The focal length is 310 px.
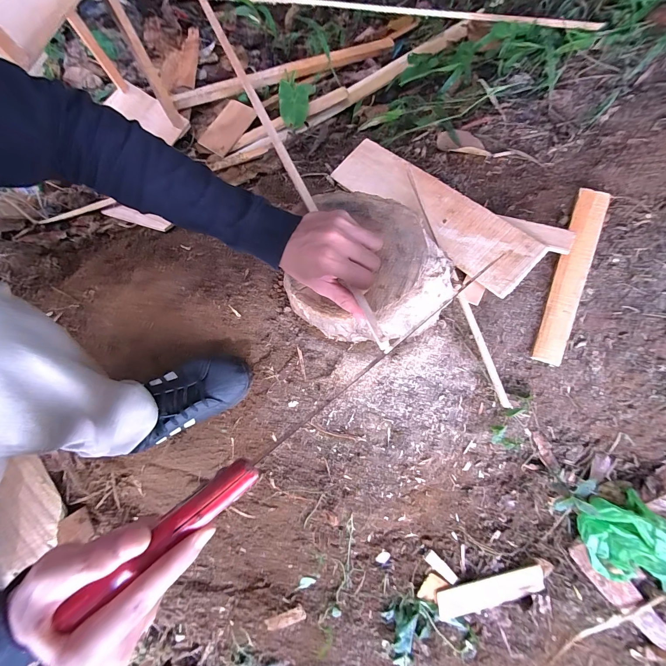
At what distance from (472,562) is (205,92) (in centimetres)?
127.4

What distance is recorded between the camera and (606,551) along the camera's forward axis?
574 mm

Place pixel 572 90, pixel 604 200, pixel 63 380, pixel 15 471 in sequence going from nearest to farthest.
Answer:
pixel 63 380, pixel 15 471, pixel 604 200, pixel 572 90

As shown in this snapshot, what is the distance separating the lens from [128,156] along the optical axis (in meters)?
0.306

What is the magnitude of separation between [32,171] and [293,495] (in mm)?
533

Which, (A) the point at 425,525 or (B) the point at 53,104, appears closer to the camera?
(B) the point at 53,104

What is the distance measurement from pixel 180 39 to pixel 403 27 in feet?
2.120

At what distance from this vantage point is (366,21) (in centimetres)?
93.6

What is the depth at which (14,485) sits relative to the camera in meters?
0.439

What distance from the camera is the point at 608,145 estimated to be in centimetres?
52.3

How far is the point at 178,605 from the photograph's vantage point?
57.5 centimetres

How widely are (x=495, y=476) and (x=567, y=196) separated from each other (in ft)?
1.633

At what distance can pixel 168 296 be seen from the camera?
57.9 centimetres

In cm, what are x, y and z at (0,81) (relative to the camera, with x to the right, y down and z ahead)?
(-26.4, -19.9, 25.0)

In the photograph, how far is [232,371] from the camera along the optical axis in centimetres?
50.9

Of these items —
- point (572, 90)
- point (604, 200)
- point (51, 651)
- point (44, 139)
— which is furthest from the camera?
point (572, 90)

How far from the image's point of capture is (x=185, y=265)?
0.600 meters

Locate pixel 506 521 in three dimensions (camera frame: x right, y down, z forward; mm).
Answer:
(335, 363, 607)

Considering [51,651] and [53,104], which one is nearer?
[51,651]

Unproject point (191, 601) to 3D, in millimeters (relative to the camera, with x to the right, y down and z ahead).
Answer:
(-259, 492, 577)

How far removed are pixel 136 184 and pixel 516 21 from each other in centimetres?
75.8

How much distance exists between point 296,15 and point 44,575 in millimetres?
1295

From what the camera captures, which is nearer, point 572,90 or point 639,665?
point 572,90
